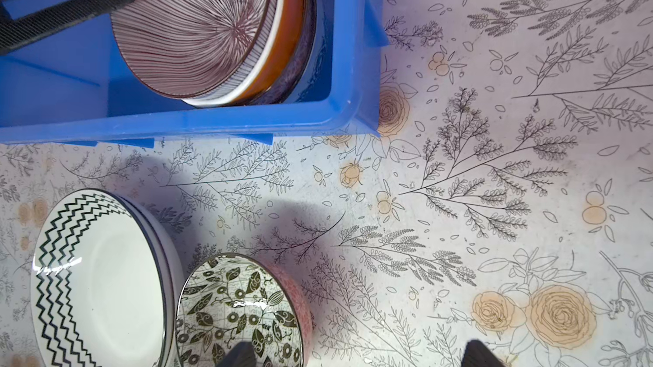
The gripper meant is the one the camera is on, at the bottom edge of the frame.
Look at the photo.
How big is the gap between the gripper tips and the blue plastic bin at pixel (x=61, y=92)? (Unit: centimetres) about 40.5 cm
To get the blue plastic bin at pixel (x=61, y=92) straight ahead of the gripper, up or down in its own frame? up
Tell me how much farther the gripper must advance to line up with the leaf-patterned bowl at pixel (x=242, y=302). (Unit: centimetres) about 13.5 cm
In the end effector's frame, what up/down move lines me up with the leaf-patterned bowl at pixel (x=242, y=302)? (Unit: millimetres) down: 115 mm
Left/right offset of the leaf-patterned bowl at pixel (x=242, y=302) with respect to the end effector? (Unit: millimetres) left: 102 mm
